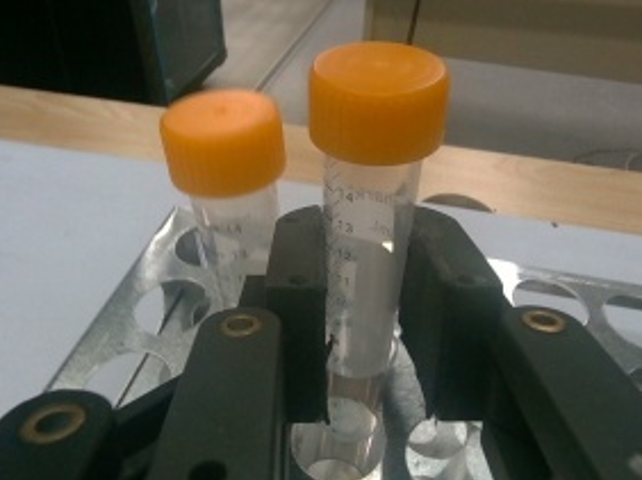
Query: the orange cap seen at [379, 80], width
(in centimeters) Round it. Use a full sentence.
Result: To grasp the orange cap seen at [379, 80], the gripper must open about 2 cm.
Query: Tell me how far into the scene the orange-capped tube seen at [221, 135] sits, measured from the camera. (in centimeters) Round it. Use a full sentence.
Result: The orange-capped tube seen at [221, 135] sits 8 cm from the camera.
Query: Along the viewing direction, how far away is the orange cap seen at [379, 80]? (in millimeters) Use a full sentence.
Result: The estimated depth of the orange cap seen at [379, 80] from the camera is 62 mm.
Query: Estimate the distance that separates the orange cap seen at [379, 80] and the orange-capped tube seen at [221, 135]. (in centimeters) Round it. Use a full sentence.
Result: distance from the orange cap seen at [379, 80] to the orange-capped tube seen at [221, 135] is roughly 3 cm
